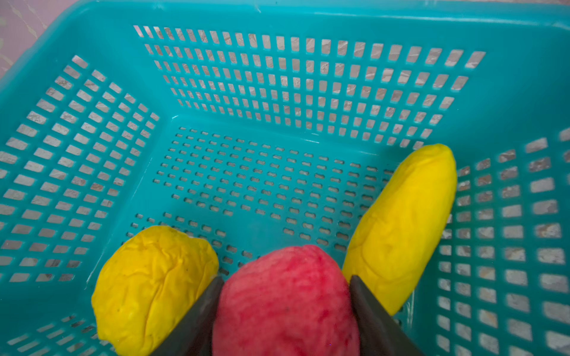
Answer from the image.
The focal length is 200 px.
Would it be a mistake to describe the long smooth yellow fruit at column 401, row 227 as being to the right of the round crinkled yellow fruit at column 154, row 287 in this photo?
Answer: no
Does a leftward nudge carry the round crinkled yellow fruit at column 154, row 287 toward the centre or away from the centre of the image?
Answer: away from the centre
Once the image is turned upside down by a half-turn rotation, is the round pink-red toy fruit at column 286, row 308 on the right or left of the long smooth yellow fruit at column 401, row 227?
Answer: right
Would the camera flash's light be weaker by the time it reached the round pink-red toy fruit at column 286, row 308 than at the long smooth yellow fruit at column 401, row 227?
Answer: no
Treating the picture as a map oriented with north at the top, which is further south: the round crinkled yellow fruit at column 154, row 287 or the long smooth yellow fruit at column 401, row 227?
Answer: the round crinkled yellow fruit
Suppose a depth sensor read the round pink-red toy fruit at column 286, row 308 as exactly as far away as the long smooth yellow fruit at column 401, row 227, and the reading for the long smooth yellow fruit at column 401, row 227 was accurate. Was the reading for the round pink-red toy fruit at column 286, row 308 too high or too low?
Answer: too high
